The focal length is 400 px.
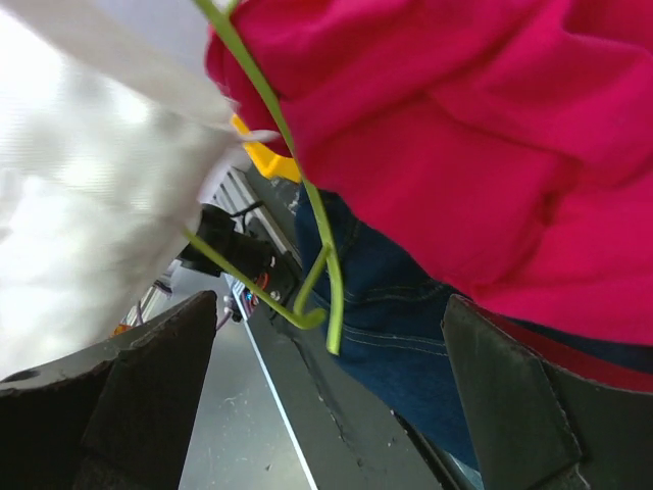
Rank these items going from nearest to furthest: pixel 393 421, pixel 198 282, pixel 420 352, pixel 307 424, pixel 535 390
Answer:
pixel 535 390 < pixel 420 352 < pixel 393 421 < pixel 307 424 < pixel 198 282

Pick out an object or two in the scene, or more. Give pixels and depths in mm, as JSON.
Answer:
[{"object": "red garment", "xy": [480, 133], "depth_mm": 198}, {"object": "denim garment", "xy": [398, 296], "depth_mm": 273}]

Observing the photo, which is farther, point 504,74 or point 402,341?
point 402,341

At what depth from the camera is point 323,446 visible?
0.409 metres

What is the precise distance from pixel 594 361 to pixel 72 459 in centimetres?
10.1

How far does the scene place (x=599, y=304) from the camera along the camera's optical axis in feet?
0.604

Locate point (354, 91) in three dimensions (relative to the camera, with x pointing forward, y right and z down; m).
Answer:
(0.200, 0.012, -0.079)

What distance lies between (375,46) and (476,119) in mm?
61

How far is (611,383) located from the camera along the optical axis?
0.219 ft

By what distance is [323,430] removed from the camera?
1.365ft

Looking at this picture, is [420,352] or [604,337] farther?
[420,352]

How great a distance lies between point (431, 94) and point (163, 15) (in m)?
0.638

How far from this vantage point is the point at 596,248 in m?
0.195

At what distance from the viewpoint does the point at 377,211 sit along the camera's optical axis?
0.725 feet

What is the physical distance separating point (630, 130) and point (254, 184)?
642 millimetres

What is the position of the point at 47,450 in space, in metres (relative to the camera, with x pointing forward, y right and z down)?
(0.062, -0.045, 0.032)

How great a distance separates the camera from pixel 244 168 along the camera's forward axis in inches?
32.69

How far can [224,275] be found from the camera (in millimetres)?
696
